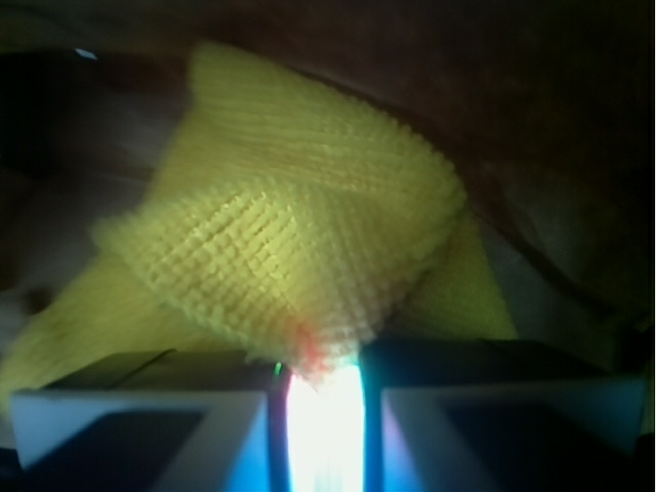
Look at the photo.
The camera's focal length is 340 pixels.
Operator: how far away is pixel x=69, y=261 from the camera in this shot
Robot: 7.5 cm, roughly.
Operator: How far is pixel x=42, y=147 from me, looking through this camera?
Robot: It's about 7.1 cm away.
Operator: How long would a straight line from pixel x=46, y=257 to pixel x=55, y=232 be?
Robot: The distance is about 0.6 cm.
